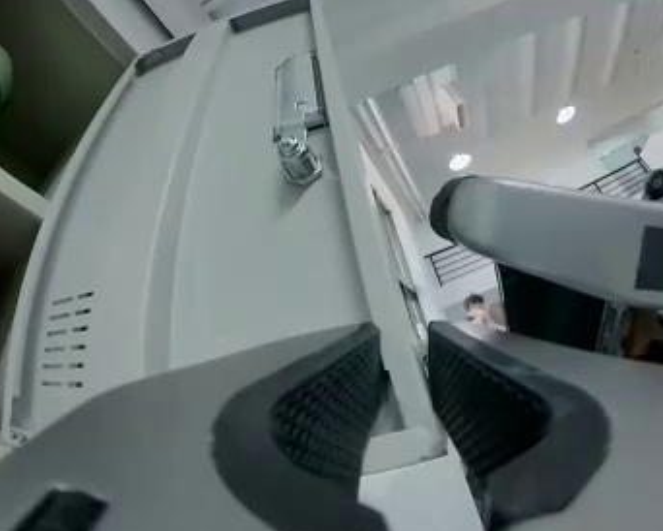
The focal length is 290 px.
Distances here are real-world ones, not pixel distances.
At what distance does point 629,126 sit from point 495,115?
11.807 feet

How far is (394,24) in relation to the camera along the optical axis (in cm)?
103.3

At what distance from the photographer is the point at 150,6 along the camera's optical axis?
31.40 inches

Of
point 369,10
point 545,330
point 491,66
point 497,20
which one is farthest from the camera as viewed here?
point 491,66

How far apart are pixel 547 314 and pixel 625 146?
780.4 centimetres

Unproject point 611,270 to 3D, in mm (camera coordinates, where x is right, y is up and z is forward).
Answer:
(70, -6, 55)

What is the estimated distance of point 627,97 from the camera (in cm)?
363.1

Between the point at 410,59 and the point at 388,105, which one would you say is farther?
the point at 388,105

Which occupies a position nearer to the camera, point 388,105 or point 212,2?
point 212,2

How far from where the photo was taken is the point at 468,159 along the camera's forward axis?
5208mm

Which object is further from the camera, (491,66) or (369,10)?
(491,66)

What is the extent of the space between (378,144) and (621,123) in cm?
573.9

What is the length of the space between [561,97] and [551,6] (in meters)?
5.080

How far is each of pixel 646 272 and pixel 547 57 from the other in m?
5.695

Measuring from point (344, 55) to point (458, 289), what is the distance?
205.68 inches

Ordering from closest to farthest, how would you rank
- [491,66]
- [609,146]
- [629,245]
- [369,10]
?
[629,245]
[369,10]
[491,66]
[609,146]

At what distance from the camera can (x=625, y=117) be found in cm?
384.2

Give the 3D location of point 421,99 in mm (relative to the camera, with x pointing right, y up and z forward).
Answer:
(1396, 2661, 4052)

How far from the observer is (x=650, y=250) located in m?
0.049

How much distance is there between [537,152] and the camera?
473.2 centimetres

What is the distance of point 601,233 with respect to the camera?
2.17 inches

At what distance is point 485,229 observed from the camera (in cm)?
7.3

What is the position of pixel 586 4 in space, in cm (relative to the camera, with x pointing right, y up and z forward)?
(123.5, 124.9, 70.9)
